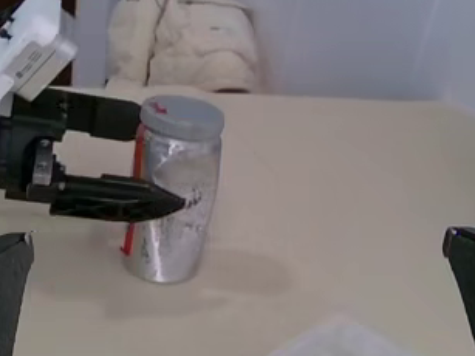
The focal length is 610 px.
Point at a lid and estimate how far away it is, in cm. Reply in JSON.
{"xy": [184, 118], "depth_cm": 34.9}
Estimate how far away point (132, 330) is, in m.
0.342
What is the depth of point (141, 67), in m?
1.159
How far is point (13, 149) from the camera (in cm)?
31.4
